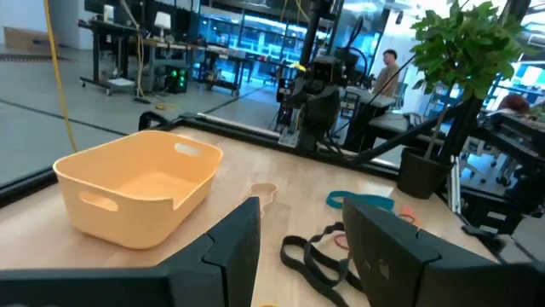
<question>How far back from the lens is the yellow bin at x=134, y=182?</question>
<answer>43.8 cm</answer>
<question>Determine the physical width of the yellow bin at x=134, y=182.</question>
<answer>20.5 cm</answer>
